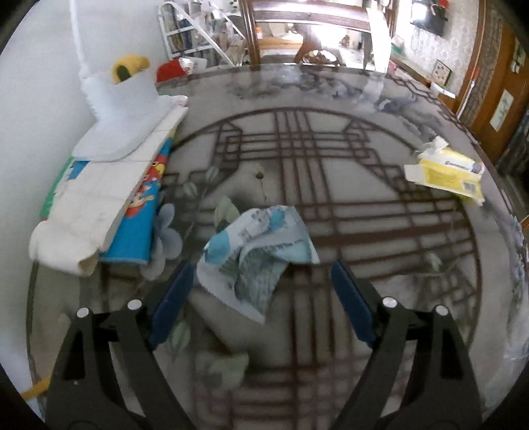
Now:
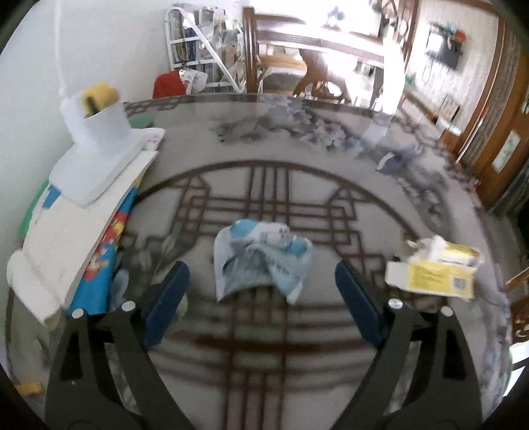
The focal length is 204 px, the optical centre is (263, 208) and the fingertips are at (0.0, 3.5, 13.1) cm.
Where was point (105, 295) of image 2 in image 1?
[150, 229]
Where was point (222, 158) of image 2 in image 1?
[245, 109]
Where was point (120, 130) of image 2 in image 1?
[148, 96]
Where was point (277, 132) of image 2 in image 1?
[288, 88]
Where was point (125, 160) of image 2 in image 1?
[157, 119]
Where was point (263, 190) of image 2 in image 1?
[288, 126]
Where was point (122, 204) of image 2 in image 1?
[161, 150]
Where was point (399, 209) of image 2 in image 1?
[404, 137]
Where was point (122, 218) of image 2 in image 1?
[162, 160]
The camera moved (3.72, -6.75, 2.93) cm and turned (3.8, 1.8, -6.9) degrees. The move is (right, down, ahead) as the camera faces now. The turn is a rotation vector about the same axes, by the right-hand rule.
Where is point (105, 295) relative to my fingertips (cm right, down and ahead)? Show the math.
In image 1: (150, 229)
Lens distortion: too large to triangulate
Depth by eye ≈ 14.2 cm
Right of the camera ≈ -15.6 cm
Down from the camera ≈ 8.7 cm
Offset = (right, down, depth) − fingertips = (-15.6, 8.7, 14.2) − (0.0, 3.5, 13.1) = (-15.6, 5.2, 1.1) cm
Is that point where the fingertips would close? no
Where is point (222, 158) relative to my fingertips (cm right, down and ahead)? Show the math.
In image 1: (245, 109)
Lens distortion: too large to triangulate
Depth by eye ≈ 26.5 cm
Right of the camera ≈ -5.6 cm
Down from the camera ≈ -6.7 cm
Offset = (right, down, depth) − fingertips = (-5.6, -6.7, 26.5) − (0.0, 3.5, 13.1) = (-5.6, -10.2, 13.4) cm
Is that point where the fingertips would close? no
